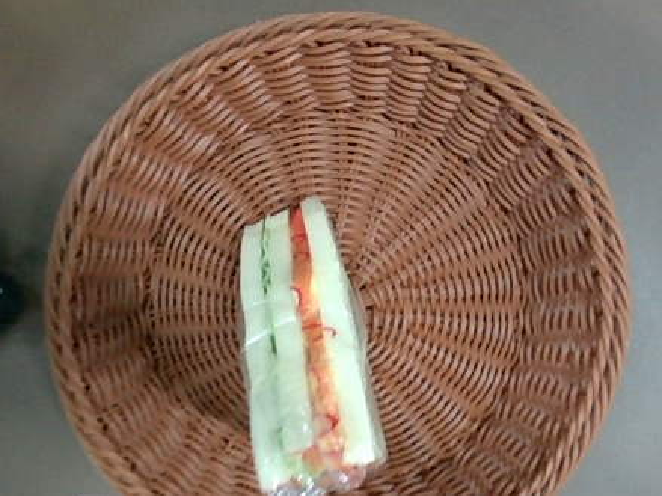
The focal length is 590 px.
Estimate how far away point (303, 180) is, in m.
0.323
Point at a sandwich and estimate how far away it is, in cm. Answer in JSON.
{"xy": [303, 355], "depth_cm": 25.2}
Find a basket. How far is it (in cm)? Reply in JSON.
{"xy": [507, 222], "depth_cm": 32.7}
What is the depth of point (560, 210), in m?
0.297
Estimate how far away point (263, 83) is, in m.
0.299
